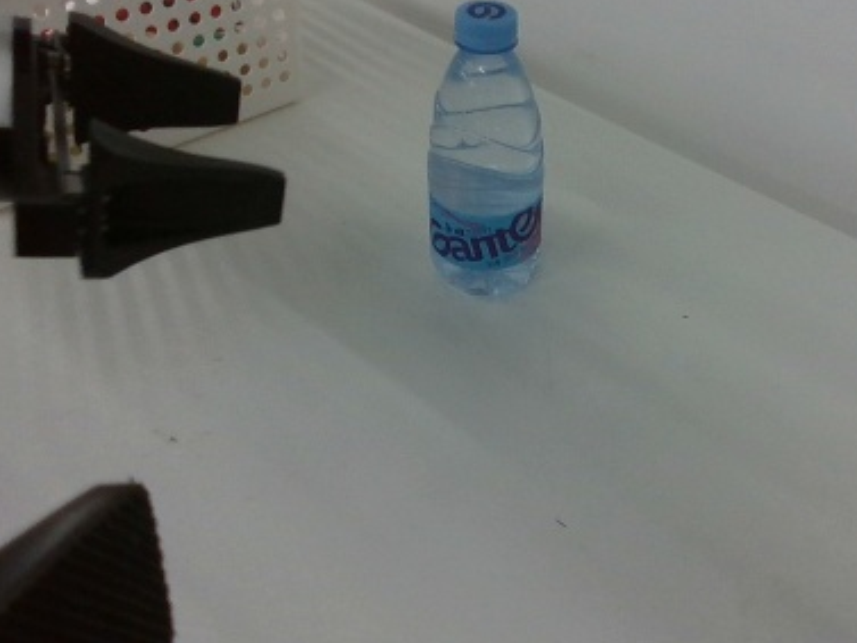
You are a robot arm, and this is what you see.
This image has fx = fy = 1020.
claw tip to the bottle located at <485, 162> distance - 440 mm.
